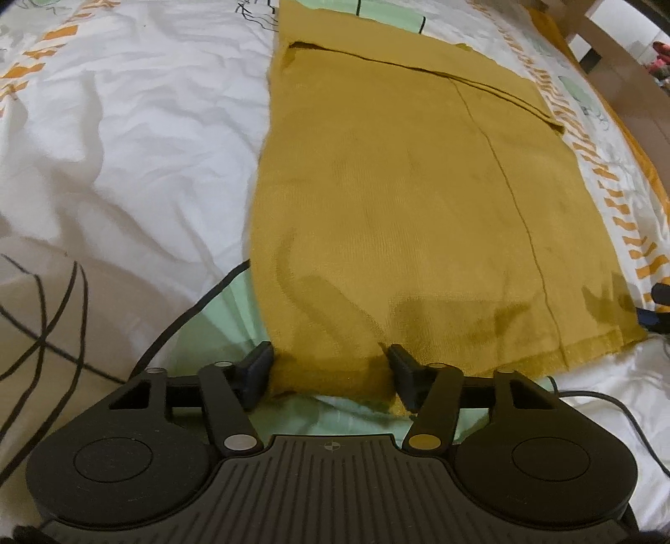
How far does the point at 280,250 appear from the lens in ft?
0.521

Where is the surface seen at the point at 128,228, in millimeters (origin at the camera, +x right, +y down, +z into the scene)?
(-107, -28, 138)

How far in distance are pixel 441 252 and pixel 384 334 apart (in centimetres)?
6.5

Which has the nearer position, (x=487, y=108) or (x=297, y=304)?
(x=297, y=304)

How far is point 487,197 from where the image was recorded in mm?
213

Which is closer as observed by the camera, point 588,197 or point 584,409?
point 584,409

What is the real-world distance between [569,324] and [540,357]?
0.161 feet

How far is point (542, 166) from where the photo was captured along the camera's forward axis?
261mm

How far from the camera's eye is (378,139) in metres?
0.208

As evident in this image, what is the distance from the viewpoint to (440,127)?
0.236 metres

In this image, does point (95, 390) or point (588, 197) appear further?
point (588, 197)

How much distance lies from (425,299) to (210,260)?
0.117 m

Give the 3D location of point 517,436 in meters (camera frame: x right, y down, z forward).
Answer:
(0.041, 0.035, 0.054)

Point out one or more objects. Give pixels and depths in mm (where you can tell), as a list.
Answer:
- black cable [618, 404]
- bed sheet [126, 138]: 165 mm
- mustard-yellow knit garment [418, 201]: 193 mm

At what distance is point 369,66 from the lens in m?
0.256

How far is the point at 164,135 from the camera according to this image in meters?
0.172

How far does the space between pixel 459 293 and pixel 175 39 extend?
0.344 metres

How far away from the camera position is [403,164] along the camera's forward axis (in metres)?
0.203
